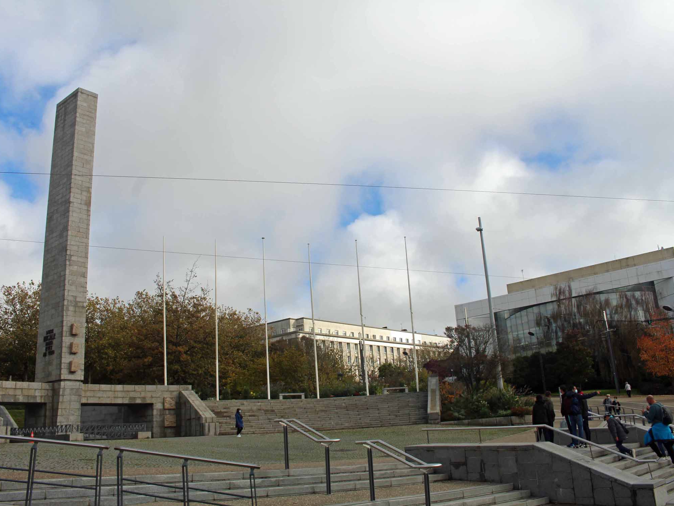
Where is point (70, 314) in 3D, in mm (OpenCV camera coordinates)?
(-11635, 2696, 25395)

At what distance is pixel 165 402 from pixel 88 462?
1547 centimetres

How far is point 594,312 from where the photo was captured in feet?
203

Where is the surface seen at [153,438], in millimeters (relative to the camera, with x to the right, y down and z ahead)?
(-7802, 7875, 24741)

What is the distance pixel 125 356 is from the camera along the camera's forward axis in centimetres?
4074

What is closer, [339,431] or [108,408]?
[339,431]

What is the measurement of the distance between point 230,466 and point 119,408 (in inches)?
810

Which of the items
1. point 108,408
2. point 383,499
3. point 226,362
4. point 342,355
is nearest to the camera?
point 383,499

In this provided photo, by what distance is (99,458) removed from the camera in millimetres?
7445

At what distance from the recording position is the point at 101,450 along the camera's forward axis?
25.0ft

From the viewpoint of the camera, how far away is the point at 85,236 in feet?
87.4

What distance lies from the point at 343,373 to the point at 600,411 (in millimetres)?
28291

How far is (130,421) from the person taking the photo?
28564mm

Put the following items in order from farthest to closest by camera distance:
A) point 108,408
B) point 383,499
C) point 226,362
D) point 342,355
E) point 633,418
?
point 342,355, point 226,362, point 108,408, point 633,418, point 383,499

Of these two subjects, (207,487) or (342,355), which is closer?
(207,487)

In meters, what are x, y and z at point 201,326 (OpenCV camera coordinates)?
(-9.10, 4.94, 39.14)

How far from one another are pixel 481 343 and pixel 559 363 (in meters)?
25.6

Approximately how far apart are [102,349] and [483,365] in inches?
1096

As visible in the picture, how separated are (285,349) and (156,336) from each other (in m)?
15.9

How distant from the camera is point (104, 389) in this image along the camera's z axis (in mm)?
26186

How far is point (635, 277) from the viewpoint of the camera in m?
67.8

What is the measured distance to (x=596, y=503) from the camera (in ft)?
31.5

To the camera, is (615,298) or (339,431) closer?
(339,431)
